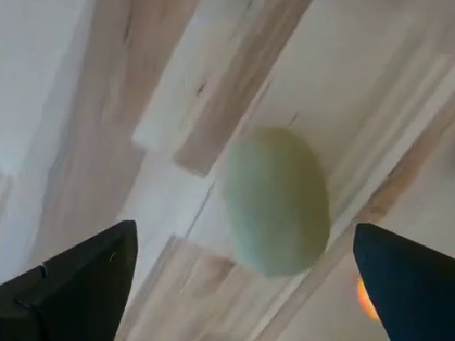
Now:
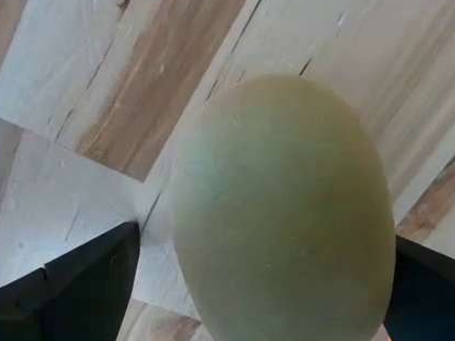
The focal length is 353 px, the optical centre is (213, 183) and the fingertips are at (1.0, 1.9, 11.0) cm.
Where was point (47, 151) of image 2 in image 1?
[157, 160]
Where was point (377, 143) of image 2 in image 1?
[340, 161]
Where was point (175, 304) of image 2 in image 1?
[220, 250]
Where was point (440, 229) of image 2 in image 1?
[390, 213]
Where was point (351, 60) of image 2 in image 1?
[320, 114]
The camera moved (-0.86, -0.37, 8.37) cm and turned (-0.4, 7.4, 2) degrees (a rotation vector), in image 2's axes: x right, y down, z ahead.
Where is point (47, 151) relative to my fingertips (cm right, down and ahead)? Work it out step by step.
In image 1: (157, 160)
Lens distortion: small
Without the rotation = (157, 160) rotated by (0.4, -7.4, -2) degrees = (108, 160)
Shift in x = 108 - 47 = 61 px
Pixels from centre = 108 - 213 = -105 px
Depth = (focal length × move right - pixels from centre × move ahead) / shift = (353 × (-0.86) - (-105) × 8.37) / 61 = (-303.58 - (-878.85)) / 61 = 575.27 / 61 = 9.4 cm
Right of the camera = (x - centre x) × depth / focal length = (47 - 213) × 9.4 / 353 = -4.4 cm
Down from the camera = (y - centre y) × depth / focal length = (151 - 183) × 9.4 / 353 = -0.9 cm
Offset = (right, down, depth) - fingertips = (-4.4, -0.9, 9.4) - (1.0, 1.9, 11.0) = (-5.4, -2.8, -1.6) cm
Is that point where the fingertips would close? no
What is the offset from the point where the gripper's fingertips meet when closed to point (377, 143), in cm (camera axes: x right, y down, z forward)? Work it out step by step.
In image 1: (340, 161)
Lens distortion: small
Without the rotation = (340, 161) rotated by (0.4, -7.4, -2) degrees = (290, 156)
Shift in x = 290 - 377 = -87 px
Pixels from centre = 290 - 213 = 77 px
Depth = (focal length × move right - pixels from centre × move ahead) / shift = (353 × (-0.86) - 77 × 8.37) / (-87) = (-303.58 - 644.49) / (-87) = -948.07 / (-87) = 10.9 cm
Right of the camera = (x - centre x) × depth / focal length = (377 - 213) × 10.9 / 353 = 5.1 cm
Down from the camera = (y - centre y) × depth / focal length = (143 - 183) × 10.9 / 353 = -1.2 cm
Offset = (right, down, depth) - fingertips = (5.1, -1.2, 10.9) - (1.0, 1.9, 11.0) = (4.1, -3.1, -0.1) cm
Is that point where the fingertips would close? no
